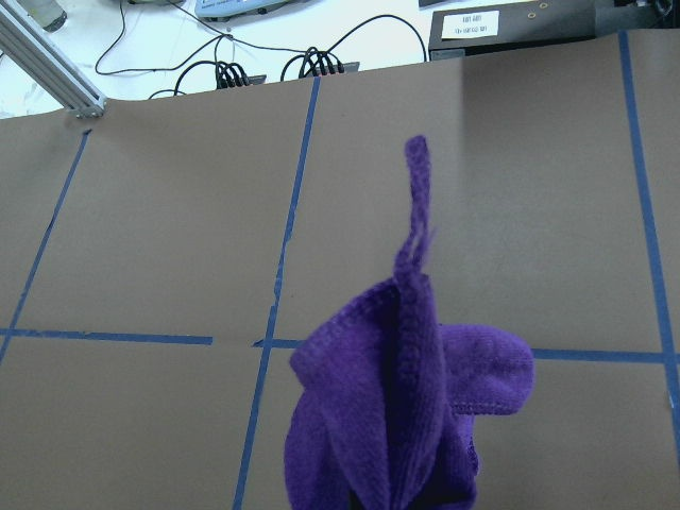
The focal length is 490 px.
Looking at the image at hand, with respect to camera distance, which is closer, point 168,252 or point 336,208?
point 336,208

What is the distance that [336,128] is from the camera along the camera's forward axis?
0.672 m

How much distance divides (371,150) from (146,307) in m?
0.355

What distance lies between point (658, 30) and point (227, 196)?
0.579m

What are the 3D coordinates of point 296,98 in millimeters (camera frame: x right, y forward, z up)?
(-65, 719, 227)

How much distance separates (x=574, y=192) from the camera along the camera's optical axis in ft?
1.760

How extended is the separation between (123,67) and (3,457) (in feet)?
2.587

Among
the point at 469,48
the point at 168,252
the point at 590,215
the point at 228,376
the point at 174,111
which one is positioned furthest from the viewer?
the point at 174,111

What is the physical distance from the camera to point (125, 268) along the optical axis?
67.1 cm

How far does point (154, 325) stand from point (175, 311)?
0.032 metres

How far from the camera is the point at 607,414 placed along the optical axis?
0.440 meters

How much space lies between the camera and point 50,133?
84.9 centimetres

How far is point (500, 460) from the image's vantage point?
1.471ft

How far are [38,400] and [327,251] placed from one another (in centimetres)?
41.2

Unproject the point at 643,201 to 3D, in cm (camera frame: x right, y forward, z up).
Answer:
(31.5, 51.1, 5.4)

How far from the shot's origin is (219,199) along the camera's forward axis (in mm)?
676

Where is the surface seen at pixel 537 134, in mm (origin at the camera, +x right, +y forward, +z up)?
(231, 579, 140)

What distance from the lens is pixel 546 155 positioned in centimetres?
56.4

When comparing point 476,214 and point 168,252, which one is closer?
point 476,214

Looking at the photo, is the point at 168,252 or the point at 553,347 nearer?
the point at 553,347

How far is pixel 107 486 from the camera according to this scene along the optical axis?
1.782 feet

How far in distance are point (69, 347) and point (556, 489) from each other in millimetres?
588

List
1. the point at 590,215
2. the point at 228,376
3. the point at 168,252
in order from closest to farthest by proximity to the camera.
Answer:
the point at 590,215
the point at 228,376
the point at 168,252
